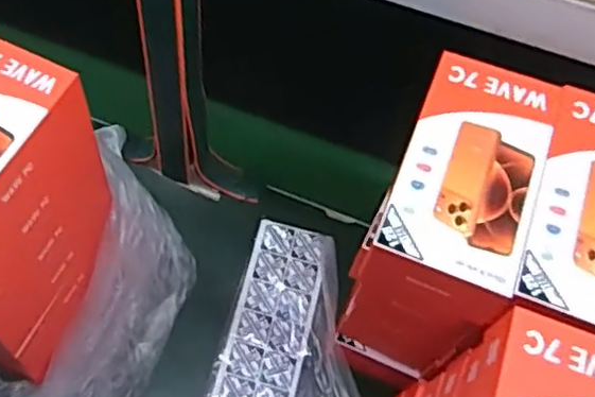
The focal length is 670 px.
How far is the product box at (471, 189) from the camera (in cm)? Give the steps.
Edges: (509, 70), (438, 273)
Actual span ≈ 15.7 cm
Span in the image = √((509 - 438)² + (273 - 70)²) = 215 px
Depth = focal length · actual span / span in the image = 670 · 15.7 / 215 = 48.9 cm
